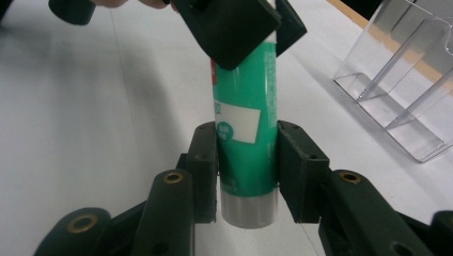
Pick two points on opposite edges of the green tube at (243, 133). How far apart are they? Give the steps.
Physical span: about 2.2 cm
Edges: (218, 134), (276, 133)
Apparent span = sqrt((276 - 218)^2 + (134 - 133)^2) = 58 px
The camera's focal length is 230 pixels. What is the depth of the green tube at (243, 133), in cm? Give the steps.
Distance from the camera = focal length * physical span / apparent span = 230 * 2.2 / 58 = 8.7 cm
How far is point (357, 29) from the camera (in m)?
0.391
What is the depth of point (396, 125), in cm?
22.5
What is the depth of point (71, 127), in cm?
17.5
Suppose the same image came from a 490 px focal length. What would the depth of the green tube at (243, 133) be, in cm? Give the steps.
Distance from the camera = focal length * physical span / apparent span = 490 * 2.2 / 58 = 18.6 cm
